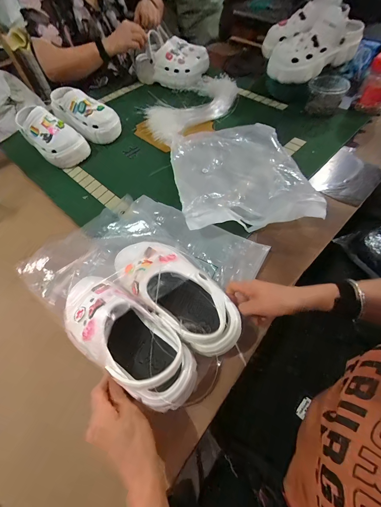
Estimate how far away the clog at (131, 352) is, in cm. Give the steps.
Endpoints: (69, 291), (189, 397)
Real size ≈ 22.4 cm
Apparent size = √((189 − 69)² + (397 − 291)²) = 160 px
Focal length ≈ 230 px
Distance from the camera = focal length × real size ÷ apparent size = 230 × 22.4 ÷ 160 = 32.2 cm
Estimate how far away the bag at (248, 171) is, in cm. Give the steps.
Endpoints: (178, 196), (324, 197)
Real size ≈ 36.9 cm
Apparent size = √((324 − 178)² + (197 − 196)²) = 146 px
Distance from the camera = focal length × real size ÷ apparent size = 230 × 36.9 ÷ 146 = 58.1 cm
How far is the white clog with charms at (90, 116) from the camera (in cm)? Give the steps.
Endpoints: (50, 95), (120, 135)
Real size ≈ 24.3 cm
Apparent size = √((120 − 50)² + (135 − 95)²) = 81 px
Distance from the camera = focal length × real size ÷ apparent size = 230 × 24.3 ÷ 81 = 69.0 cm
